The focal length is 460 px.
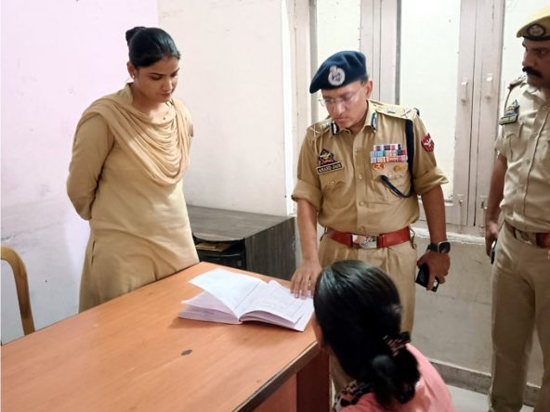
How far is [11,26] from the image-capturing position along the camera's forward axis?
81.8 inches

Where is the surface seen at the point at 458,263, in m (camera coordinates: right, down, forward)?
(0.90, 0.28, 2.22)

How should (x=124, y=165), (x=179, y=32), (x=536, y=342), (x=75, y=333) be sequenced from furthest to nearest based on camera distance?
(x=179, y=32) > (x=536, y=342) > (x=124, y=165) > (x=75, y=333)

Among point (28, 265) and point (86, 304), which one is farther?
point (28, 265)

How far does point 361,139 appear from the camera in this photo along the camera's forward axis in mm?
1626

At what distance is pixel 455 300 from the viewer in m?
2.26

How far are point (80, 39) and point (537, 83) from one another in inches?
81.7

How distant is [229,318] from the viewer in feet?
4.37

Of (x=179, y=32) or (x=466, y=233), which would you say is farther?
(x=179, y=32)

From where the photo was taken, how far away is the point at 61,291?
2.43 m

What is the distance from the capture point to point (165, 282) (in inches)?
65.8

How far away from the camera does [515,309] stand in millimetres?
1686

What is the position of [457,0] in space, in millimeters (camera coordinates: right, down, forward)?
(863, -973, 2152)

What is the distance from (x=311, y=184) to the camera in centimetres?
173

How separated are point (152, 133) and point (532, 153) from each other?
133 centimetres

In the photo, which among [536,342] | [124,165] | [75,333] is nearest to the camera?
[75,333]

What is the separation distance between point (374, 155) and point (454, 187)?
894mm

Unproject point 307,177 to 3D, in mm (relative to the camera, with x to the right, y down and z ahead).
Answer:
(121, -107, 1740)

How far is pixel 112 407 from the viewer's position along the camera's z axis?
3.21 ft

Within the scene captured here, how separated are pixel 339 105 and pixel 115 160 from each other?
797mm

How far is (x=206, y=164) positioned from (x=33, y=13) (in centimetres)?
128

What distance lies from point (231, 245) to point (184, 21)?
1561 mm

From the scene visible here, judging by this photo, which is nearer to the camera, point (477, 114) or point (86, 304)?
point (86, 304)
